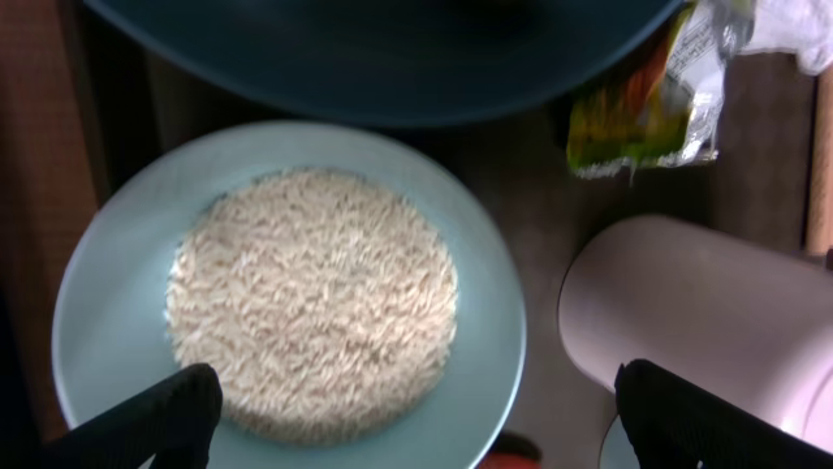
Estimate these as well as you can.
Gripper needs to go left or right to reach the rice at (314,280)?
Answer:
left
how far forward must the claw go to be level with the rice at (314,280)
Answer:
4.8 cm
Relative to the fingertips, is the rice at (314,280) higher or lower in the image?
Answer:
higher
